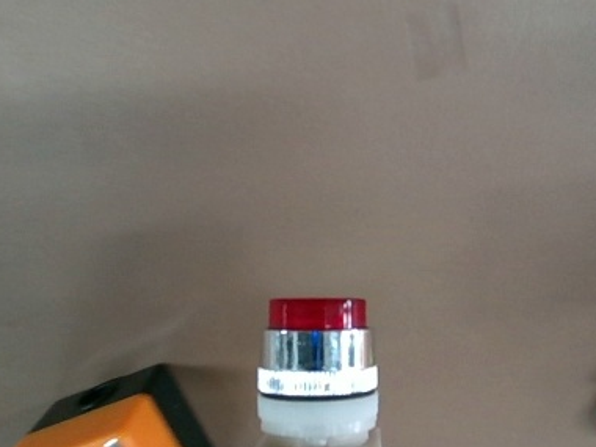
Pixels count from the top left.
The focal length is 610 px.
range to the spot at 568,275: 290 mm
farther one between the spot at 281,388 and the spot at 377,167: the spot at 377,167
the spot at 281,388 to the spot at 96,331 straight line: 209 mm
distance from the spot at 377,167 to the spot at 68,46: 146 mm
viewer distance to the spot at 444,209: 287 mm
